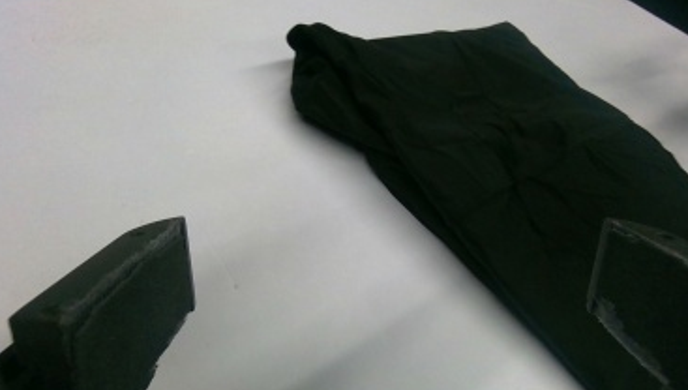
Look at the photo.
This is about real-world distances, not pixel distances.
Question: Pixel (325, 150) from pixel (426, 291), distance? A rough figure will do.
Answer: 94 mm

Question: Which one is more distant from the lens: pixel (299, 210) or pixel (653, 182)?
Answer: pixel (653, 182)

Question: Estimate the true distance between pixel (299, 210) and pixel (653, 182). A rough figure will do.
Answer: 225 mm

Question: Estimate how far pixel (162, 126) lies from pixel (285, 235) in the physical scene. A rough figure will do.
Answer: 91 mm

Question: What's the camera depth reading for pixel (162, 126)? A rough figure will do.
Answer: 215 mm

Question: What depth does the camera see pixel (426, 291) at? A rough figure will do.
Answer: 182 mm

